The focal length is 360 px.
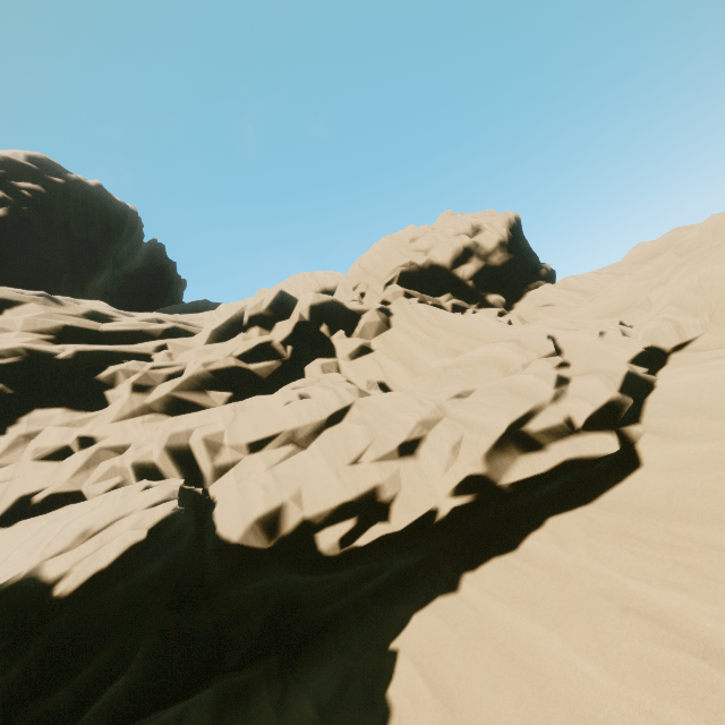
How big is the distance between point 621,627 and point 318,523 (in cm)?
555

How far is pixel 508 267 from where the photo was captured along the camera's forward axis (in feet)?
76.0

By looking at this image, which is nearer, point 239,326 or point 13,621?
point 13,621

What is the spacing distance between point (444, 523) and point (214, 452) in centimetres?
667

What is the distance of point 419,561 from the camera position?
10164mm

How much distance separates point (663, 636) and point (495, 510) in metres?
3.55

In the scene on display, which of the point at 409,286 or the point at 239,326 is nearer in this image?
the point at 239,326

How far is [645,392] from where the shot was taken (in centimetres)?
859

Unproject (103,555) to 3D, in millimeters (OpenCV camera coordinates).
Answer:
(-4335, 3234, 6070)

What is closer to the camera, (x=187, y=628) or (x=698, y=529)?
(x=698, y=529)

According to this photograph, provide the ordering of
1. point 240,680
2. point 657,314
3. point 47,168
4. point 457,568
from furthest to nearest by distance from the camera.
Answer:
point 47,168, point 240,680, point 657,314, point 457,568

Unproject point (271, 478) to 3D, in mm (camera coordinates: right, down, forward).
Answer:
(-2266, 2885, 9008)

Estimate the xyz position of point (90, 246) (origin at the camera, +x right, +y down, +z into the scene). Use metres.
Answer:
(-31.10, -13.25, 41.38)

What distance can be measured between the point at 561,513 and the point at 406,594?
441cm

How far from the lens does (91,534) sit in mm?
6746

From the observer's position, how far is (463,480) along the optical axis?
25.3 ft

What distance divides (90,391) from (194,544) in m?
9.22

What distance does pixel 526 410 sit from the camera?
26.1 feet

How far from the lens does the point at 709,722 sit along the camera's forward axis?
3959mm

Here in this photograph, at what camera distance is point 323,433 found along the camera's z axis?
10.3 m

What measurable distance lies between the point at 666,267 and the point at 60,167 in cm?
5856

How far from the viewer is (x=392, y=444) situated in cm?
848

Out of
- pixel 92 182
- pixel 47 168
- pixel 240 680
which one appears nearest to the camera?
pixel 240 680
